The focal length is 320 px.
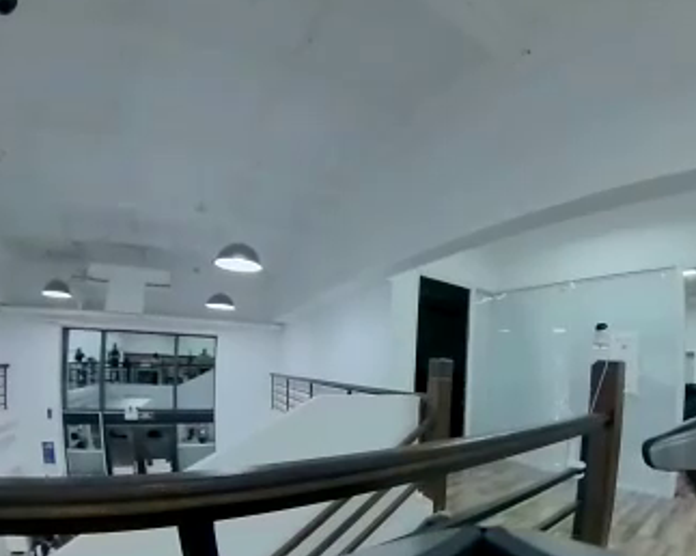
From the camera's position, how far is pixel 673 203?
2.29m

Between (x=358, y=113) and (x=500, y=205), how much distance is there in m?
1.93

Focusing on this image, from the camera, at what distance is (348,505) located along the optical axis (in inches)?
76.42

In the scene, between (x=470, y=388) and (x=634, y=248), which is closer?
(x=634, y=248)

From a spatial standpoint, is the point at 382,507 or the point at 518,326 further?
the point at 518,326

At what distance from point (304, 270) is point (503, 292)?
301.8 cm

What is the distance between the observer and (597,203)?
4.820ft

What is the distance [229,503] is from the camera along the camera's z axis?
1.516ft

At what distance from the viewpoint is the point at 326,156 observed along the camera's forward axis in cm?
397.4

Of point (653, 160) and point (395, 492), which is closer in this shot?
point (653, 160)

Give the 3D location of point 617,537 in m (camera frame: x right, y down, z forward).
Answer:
(1.767, 1.770, 1.219)

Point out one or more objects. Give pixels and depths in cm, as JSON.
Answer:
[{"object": "railing", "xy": [205, 494], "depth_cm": 45.2}]

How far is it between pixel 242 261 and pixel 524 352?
3.61m

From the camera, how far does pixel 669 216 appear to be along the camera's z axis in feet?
7.80

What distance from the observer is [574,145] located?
5.232ft

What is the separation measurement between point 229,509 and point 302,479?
13.3 centimetres

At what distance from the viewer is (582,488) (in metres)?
0.93

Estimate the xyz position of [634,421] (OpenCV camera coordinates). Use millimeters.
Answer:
(2772, 1313, 2125)
